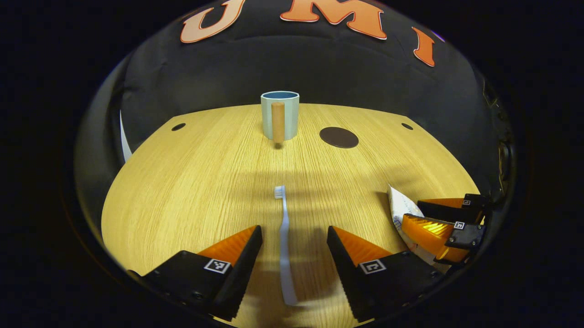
The desk at pixel x=191, y=182 vs the point at x=190, y=120: is the first one nearer the camera? (yes/no)
Yes.
camera to the cup at pixel x=280, y=113 distance pls
No need to be exact. Write numbers in words.
Twenty-one centimetres.
Which one's nearer, the toothbrush at pixel x=284, y=246 or the coaster at pixel x=338, y=137?
The toothbrush.
What's the camera's distance to the point at x=243, y=160? No need to be exact. Write numbers in words.
Twenty-four centimetres.
Compute the depth of the point at x=213, y=156 in camera coordinates. No need to be exact. Write numbers in words.
Twenty-five centimetres.
distance from camera to the toothpaste at pixel x=398, y=205? No need to be exact. Write numbers in words.
Sixteen centimetres.
